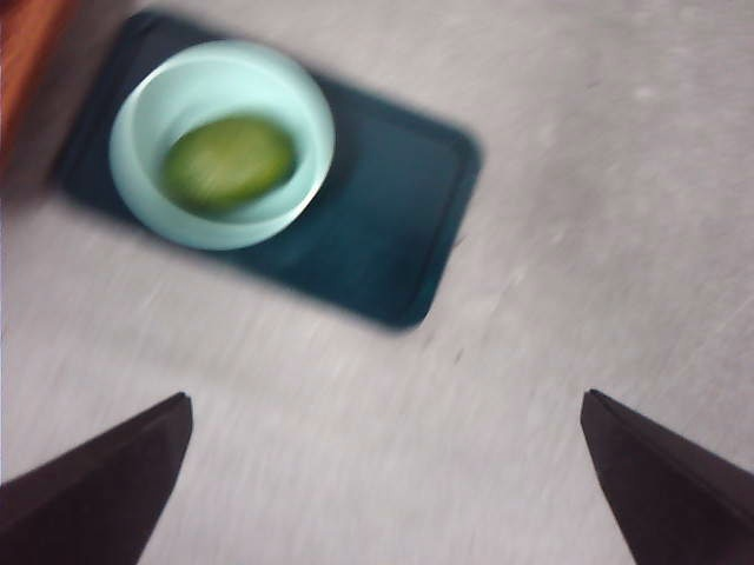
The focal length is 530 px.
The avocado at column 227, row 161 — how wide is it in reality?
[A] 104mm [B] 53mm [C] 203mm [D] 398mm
B
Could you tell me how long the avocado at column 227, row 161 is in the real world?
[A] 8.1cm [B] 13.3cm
A
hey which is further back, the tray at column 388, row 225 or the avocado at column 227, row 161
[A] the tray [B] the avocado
A
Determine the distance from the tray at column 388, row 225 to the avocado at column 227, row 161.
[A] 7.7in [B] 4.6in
B
